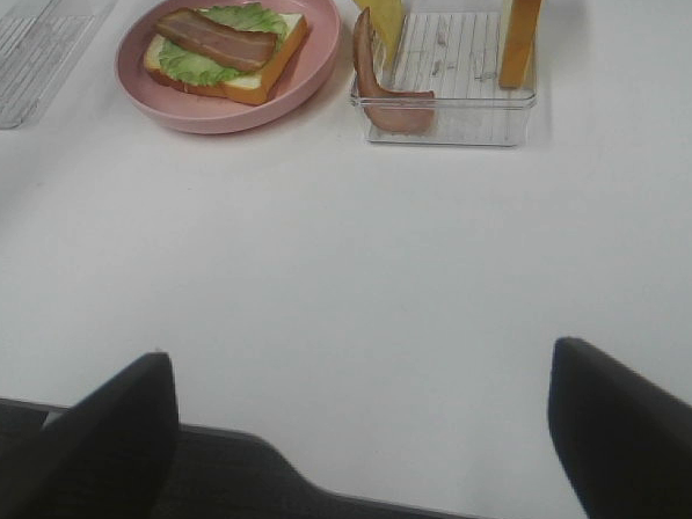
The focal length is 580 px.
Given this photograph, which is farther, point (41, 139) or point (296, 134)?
point (41, 139)

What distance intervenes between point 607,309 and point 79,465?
332mm

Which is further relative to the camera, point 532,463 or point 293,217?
point 293,217

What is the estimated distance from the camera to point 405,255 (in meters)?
0.394

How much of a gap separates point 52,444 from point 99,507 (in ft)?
0.040

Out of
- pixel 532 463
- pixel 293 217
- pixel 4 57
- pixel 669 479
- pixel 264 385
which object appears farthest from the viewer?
pixel 4 57

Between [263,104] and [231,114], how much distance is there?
45 millimetres

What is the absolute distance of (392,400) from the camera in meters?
0.341

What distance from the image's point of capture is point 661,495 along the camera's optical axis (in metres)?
0.083

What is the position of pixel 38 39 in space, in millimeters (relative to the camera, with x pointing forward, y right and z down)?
(609, -321, -230)

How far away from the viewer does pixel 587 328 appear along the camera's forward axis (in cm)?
34.7

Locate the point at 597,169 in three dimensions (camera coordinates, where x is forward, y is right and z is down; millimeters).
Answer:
(410, 179, -64)

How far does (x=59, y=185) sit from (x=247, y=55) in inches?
7.42

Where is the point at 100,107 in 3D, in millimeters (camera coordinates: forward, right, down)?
(530, -224, -139)

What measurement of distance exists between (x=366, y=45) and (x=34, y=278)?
0.976ft

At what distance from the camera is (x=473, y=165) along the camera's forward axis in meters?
0.429

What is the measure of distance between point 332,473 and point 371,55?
0.959 ft

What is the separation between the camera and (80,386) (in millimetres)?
376

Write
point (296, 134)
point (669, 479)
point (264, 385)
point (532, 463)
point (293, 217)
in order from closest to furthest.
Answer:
point (669, 479), point (532, 463), point (264, 385), point (293, 217), point (296, 134)

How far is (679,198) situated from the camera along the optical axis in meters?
0.387

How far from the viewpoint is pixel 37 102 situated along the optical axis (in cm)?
54.9

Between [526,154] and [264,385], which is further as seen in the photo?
[526,154]

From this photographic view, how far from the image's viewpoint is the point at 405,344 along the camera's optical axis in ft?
1.177
